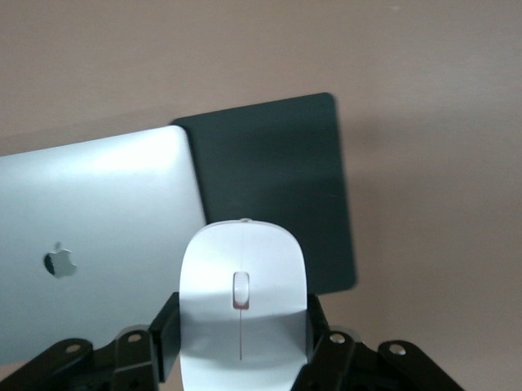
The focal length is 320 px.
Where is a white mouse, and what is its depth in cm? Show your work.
Location: (243, 277)
Edge pixels: (179, 305), (306, 305)
Size in pixels = 306 − 179 = 127 px
Physical size ≈ 5.4 cm
Depth = focal length × physical size / size in pixels = 320 × 5.4 / 127 = 13.6 cm
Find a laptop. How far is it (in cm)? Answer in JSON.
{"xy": [102, 215], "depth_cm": 30.3}
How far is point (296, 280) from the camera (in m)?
0.135
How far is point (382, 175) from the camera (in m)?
0.320
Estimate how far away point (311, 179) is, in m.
0.316
